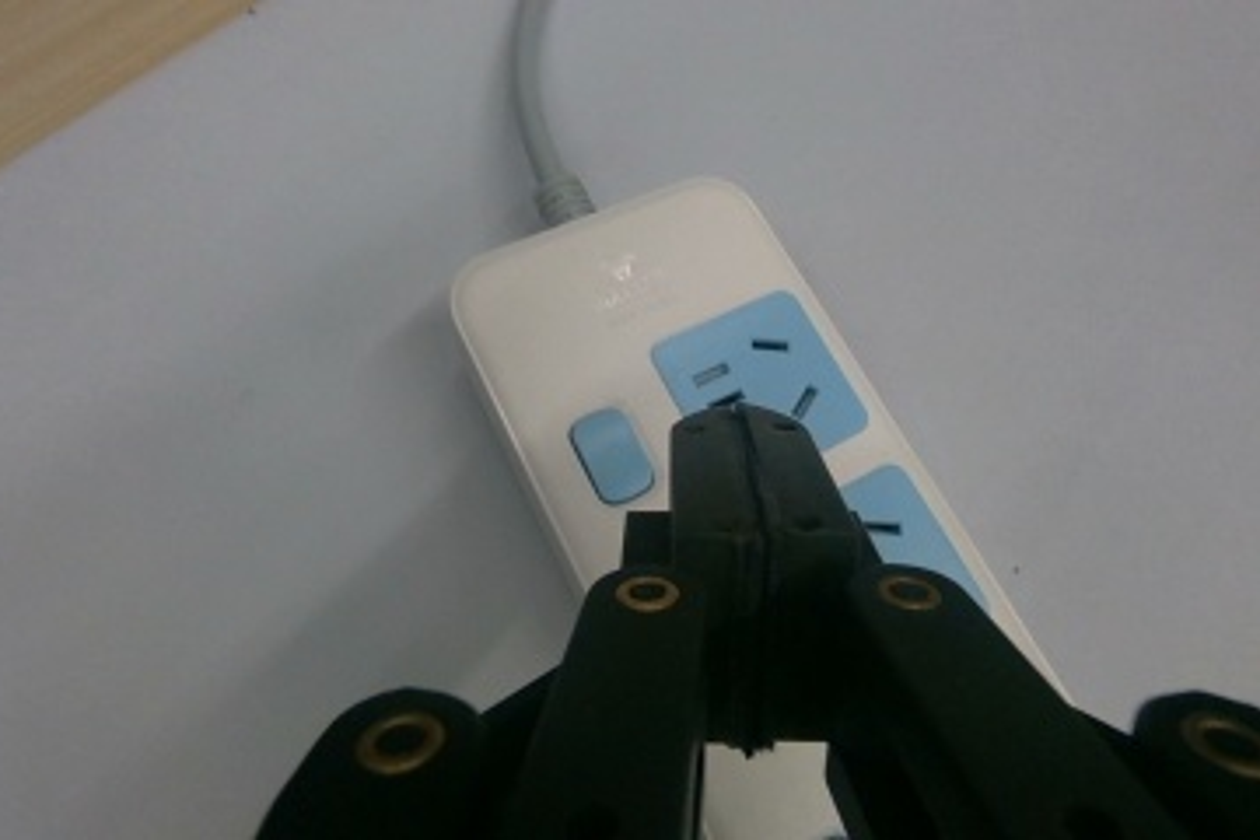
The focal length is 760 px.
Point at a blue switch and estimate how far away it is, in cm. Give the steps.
Position in the image: (603, 435)
Endpoints: (591, 413), (632, 495)
Size in pixels = sqrt((632 - 591)**2 + (495 - 413)**2) = 92 px
Real size ~ 1.7 cm
Depth = focal length * real size / size in pixels = 760 * 1.7 / 92 = 14.0 cm
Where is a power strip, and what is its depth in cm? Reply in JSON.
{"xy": [638, 320], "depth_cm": 15.2}
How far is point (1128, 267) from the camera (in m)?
0.209
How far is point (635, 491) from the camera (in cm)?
14.0
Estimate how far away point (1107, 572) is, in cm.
17.8
